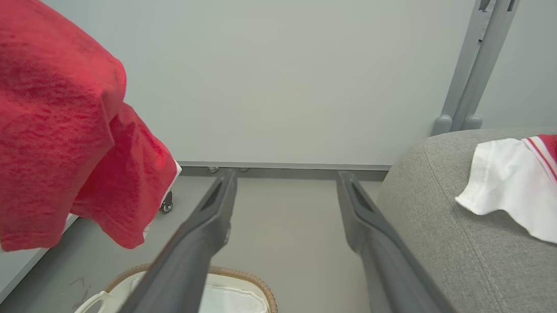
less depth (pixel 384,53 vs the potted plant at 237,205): not in the image
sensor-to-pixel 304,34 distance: 21 in
